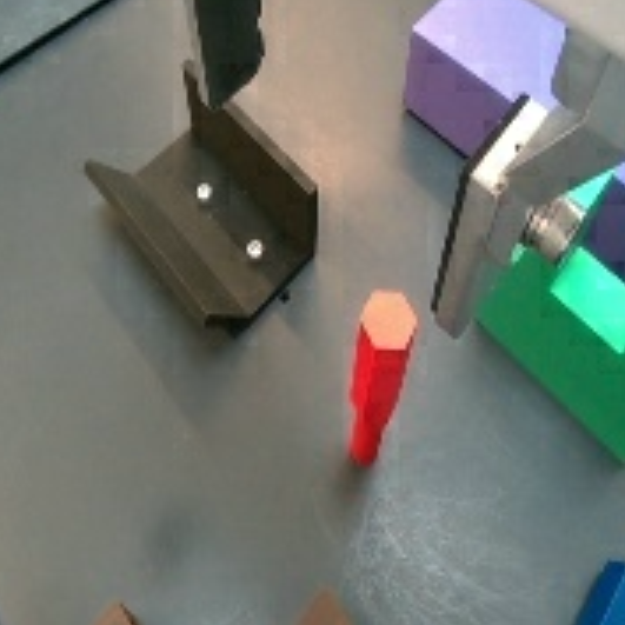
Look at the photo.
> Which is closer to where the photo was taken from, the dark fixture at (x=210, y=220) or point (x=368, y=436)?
Point (x=368, y=436).
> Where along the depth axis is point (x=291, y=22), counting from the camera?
44.8 cm.
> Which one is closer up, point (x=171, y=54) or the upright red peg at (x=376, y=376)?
The upright red peg at (x=376, y=376).
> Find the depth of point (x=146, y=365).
32.1 cm.
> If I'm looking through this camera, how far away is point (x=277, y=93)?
41.4 cm.
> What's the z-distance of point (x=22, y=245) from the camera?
35.4 cm.
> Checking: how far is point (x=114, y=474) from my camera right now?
29.4 cm.
